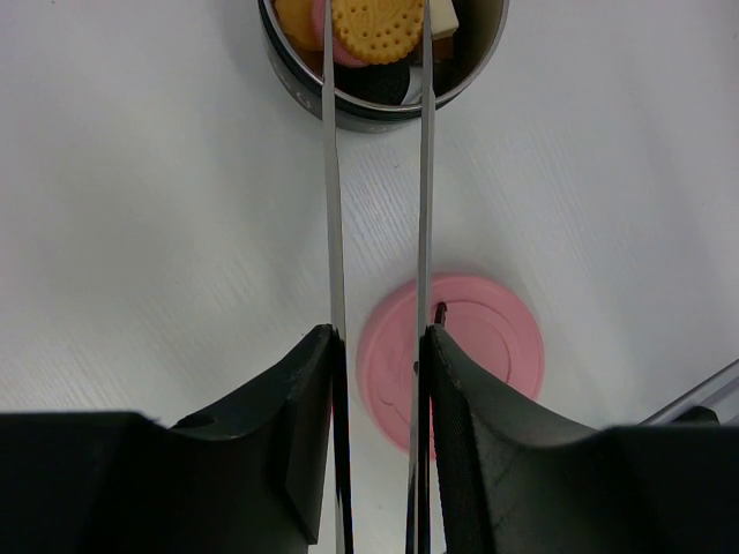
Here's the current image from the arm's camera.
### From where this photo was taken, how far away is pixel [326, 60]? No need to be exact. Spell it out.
twenty-four centimetres

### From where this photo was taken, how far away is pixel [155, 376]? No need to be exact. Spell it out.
twenty-six centimetres

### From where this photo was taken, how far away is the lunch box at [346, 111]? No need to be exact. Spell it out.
twenty-two centimetres

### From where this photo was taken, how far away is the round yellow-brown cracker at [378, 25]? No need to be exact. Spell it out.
twenty-two centimetres

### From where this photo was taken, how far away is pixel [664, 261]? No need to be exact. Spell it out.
thirty-three centimetres

